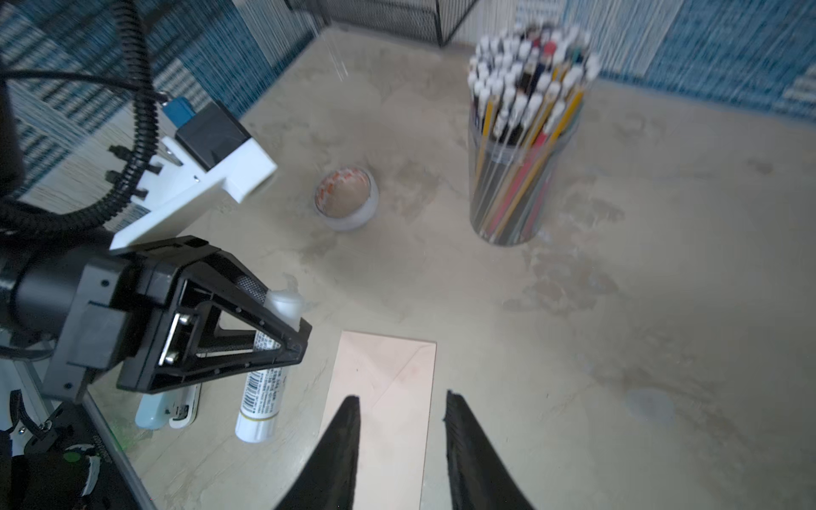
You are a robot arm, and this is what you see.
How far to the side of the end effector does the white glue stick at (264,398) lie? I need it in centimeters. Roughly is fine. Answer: My estimate is 9 centimeters left.
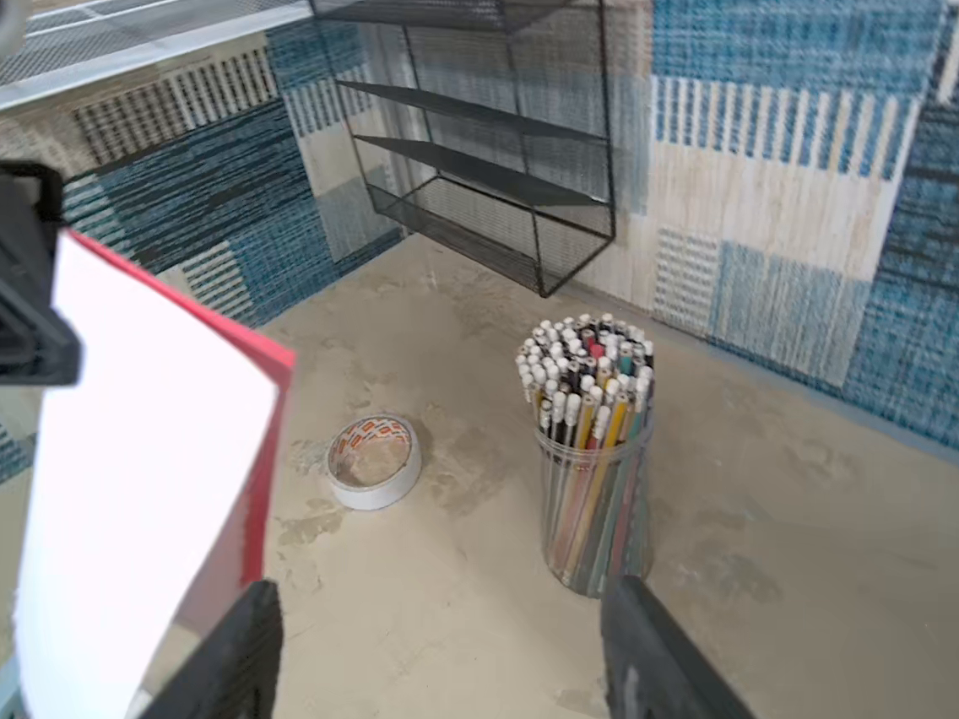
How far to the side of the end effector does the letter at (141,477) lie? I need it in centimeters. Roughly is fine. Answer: My estimate is 8 centimeters left.
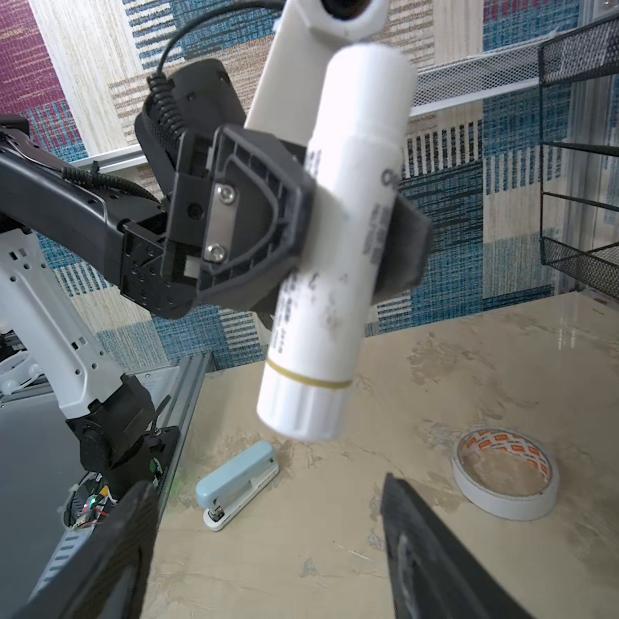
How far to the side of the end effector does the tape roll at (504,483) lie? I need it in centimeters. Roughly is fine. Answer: My estimate is 24 centimeters right.
